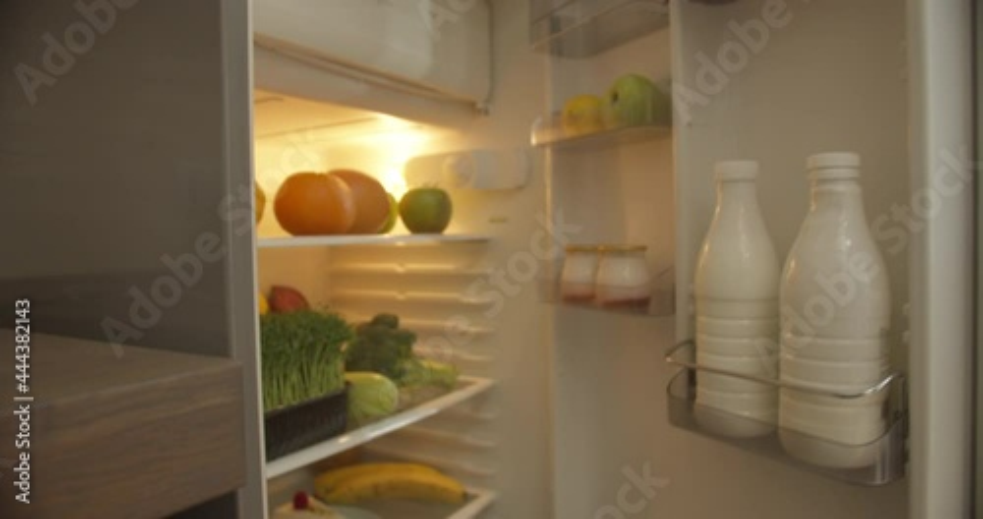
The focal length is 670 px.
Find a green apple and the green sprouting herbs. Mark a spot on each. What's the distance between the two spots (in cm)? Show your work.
Green apple: at (636, 103), depth ~ 76.1 cm
Green sprouting herbs: at (301, 356), depth ~ 76.3 cm
Gap across the image ~ 47.4 cm
Depth gap = 76.3 - 76.1 = 0.2 cm
Straight-line distance = sqrt(gap across the image**2 + depth gap**2) = sqrt(47.4**2 + 0.2**2) = 47.4 cm
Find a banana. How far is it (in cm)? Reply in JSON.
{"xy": [398, 488], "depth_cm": 99.9}
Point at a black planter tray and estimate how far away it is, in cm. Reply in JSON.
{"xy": [305, 423], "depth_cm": 76.2}
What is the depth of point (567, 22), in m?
0.825
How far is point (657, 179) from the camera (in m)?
0.841
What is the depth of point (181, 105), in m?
0.441
